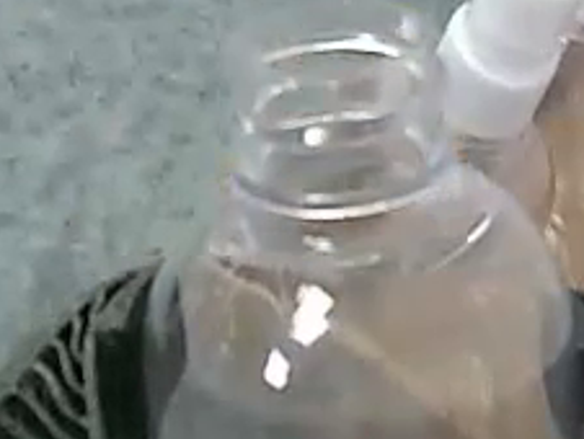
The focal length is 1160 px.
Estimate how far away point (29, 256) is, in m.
0.323
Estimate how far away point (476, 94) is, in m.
0.222
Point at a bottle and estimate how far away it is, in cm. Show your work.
Position in the image: (360, 334)
Opposite edges: (146, 351), (562, 351)
Span in pixels = 562 − 146 = 416 px
Real span ≈ 4.3 cm
Distance from the camera = focal length × real span ÷ span in pixels = 1160 × 4.3 ÷ 416 = 12.0 cm
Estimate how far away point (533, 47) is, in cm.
21.4
